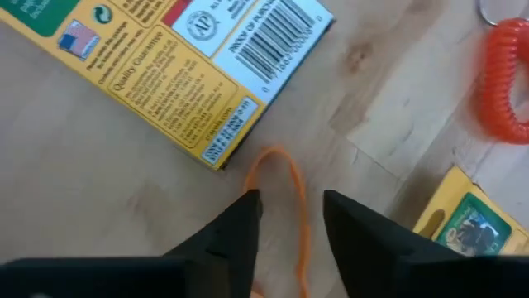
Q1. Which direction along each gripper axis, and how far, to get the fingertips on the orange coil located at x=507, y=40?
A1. right by 93 millimeters, up by 61 millimeters, forward by 27 millimeters

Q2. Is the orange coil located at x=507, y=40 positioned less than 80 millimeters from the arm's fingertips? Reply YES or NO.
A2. NO

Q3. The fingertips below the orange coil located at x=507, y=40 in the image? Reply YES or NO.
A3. YES

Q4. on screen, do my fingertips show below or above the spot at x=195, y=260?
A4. above

